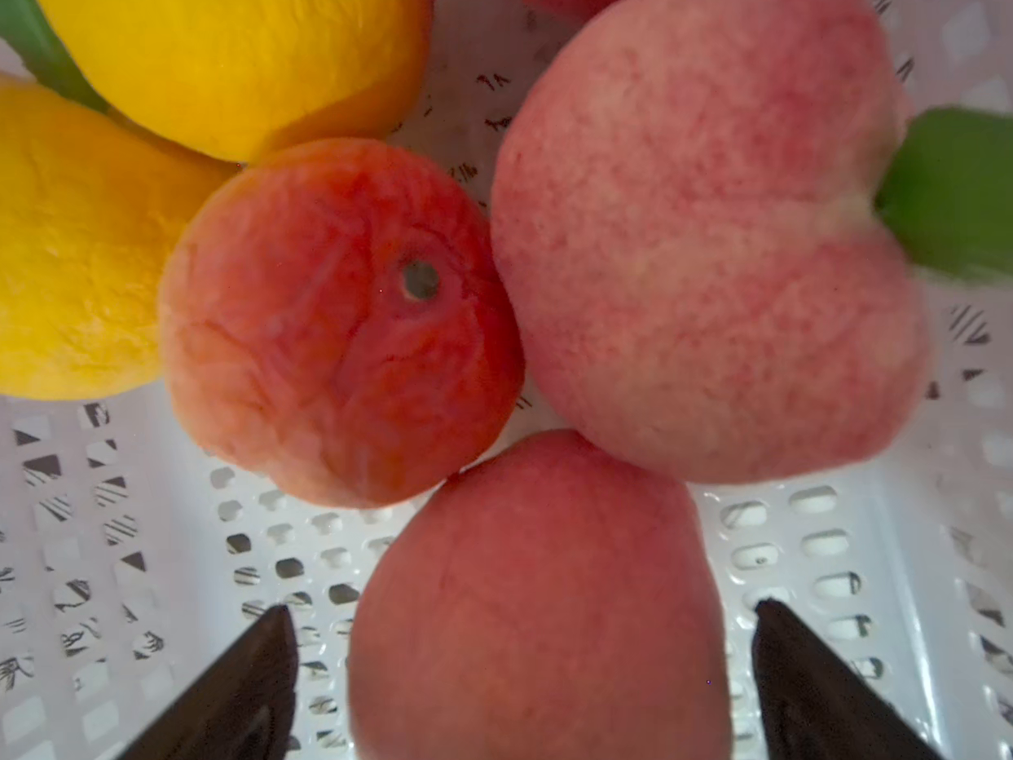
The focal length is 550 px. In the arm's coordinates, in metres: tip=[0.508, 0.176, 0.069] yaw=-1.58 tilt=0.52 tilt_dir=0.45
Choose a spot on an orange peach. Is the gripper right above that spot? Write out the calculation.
Orange peach: at (539, 703)
Spot straight below the gripper: (526, 639)
Gap right in the picture ≈ 0.006 m
Gap up in the picture ≈ 0.000 m
Picture right, in the arm's axes = (cos(yaw), sin(yaw)) = (cos(-1.58), sin(-1.58)) = (-0.009, -1.000)
Picture up, in the arm's axes = (-sin(yaw), cos(yaw)) = (1.000, -0.009)
Move = gap right * picture right + gap up * picture up = 0.006 * (-0.009, -1.000) + 0.000 * (1.000, -0.009) = (0.000, -0.006) m
Target = tip + move = (0.508, 0.176) + (0.000, -0.006) = (0.508, 0.170) m
Distance to move = sqrt(0.000^2 + (-0.006)^2) = 0.006 m
Lined up (within 0.02 m)? 0.006 < 0.02, so yes
